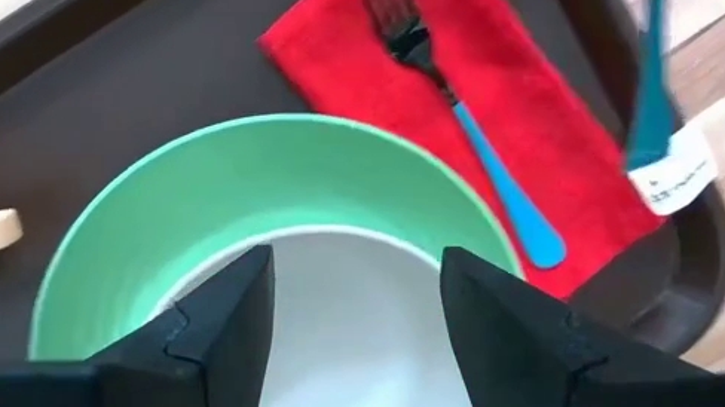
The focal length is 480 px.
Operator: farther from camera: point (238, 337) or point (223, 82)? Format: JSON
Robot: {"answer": "point (223, 82)"}
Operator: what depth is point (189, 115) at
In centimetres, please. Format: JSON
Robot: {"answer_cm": 24.8}
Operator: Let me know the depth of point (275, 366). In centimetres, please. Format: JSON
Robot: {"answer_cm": 26.8}
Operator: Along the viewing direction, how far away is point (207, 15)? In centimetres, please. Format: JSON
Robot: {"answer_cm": 24.1}
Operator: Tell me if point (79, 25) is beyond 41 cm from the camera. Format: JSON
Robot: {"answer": false}
